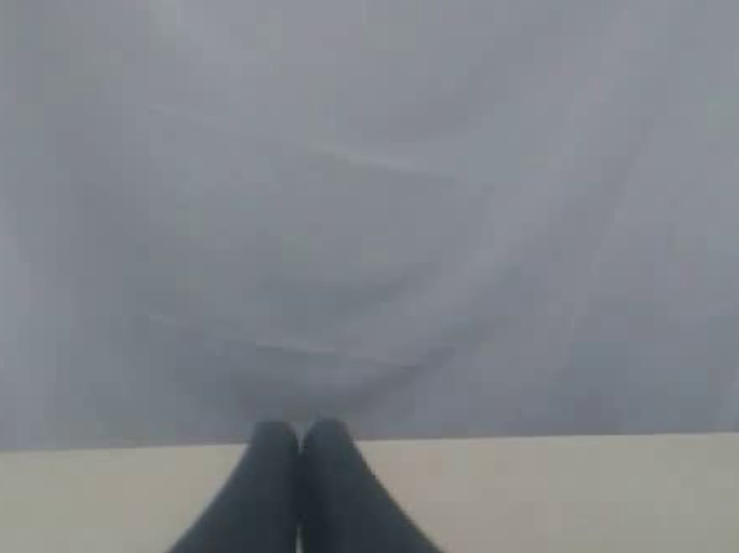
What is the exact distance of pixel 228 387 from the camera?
89.3cm

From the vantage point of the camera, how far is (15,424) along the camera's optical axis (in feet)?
2.71

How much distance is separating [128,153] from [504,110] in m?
0.38

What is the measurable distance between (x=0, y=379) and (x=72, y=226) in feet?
0.59

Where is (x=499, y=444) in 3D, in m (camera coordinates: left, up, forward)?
(-0.122, -0.160, 0.790)

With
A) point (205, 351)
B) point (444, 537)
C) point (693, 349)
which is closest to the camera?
point (444, 537)

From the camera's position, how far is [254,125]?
77.8cm

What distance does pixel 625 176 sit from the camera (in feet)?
3.08

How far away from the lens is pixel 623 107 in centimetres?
90.1

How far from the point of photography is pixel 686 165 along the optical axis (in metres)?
0.96

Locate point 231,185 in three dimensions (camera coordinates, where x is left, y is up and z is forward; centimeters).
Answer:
(13.6, 9.0, 79.5)

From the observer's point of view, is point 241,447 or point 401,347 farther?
point 401,347

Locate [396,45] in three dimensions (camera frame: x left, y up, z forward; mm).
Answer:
(-25, 222, 792)

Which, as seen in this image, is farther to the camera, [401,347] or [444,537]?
[401,347]

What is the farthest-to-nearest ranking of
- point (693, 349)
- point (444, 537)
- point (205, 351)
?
1. point (693, 349)
2. point (205, 351)
3. point (444, 537)

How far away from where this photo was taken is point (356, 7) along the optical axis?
0.76 metres

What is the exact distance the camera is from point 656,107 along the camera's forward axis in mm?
913

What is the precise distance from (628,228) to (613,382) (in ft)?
0.70

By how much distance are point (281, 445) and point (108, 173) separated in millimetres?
692

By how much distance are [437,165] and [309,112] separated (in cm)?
15.2

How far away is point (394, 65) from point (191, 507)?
0.45 metres

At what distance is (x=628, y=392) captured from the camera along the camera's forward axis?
42.63 inches

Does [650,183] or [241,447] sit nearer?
[241,447]
